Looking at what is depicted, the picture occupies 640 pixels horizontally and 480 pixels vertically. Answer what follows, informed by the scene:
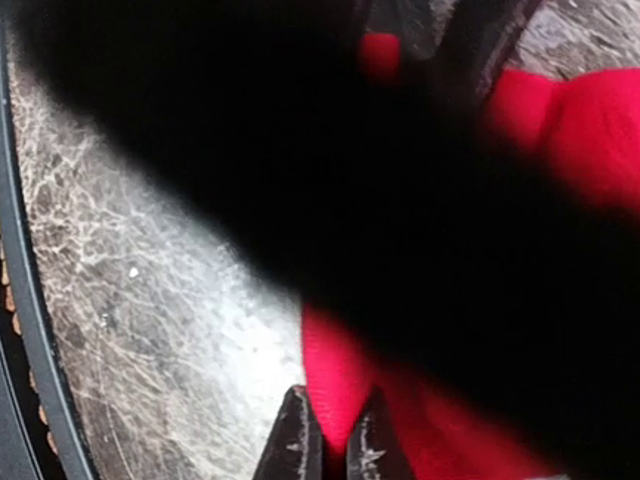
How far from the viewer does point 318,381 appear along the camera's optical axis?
91 millimetres

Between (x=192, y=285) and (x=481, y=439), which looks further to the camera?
(x=192, y=285)

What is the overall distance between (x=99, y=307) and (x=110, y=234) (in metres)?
0.017

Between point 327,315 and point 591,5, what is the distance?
0.089 meters

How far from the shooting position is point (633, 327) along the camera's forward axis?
0.265ft

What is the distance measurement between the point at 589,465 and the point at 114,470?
0.336 ft

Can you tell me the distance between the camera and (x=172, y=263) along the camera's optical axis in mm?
106

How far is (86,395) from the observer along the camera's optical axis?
0.351 ft

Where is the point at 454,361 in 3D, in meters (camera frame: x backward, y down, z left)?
(-0.087, 0.022, -0.024)

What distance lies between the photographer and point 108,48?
117 mm

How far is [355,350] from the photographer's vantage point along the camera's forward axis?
91 mm

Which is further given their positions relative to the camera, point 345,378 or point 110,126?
point 110,126

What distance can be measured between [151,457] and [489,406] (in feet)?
0.238

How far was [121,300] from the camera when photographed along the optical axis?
107 millimetres

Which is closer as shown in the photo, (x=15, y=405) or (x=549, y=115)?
(x=549, y=115)

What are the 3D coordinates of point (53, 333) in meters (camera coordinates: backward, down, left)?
(-0.111, 0.023, 0.065)

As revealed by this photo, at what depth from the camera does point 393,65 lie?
0.291ft

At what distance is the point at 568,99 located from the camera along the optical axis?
0.087m

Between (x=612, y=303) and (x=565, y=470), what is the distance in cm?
3.3

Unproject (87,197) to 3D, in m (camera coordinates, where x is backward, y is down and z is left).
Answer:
(-0.113, -0.010, 0.056)

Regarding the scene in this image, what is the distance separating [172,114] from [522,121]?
76 millimetres
